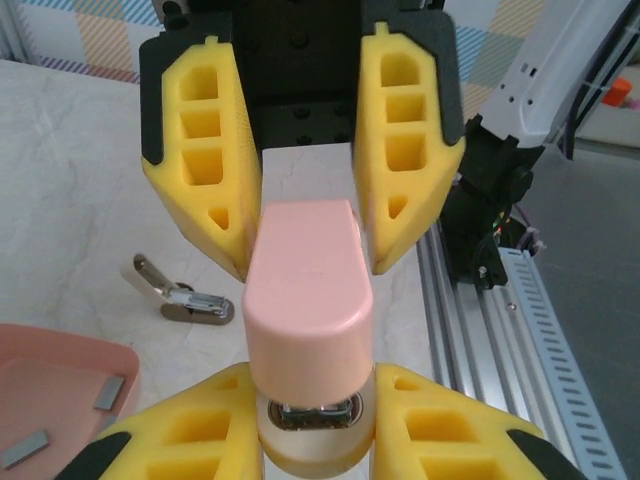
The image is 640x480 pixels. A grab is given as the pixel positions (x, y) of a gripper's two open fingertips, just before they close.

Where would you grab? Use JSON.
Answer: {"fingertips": [[116, 276], [204, 288]]}

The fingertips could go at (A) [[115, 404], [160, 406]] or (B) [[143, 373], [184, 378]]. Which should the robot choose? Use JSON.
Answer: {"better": "A", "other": "blocked"}

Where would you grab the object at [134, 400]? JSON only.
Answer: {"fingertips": [[115, 404], [160, 405]]}

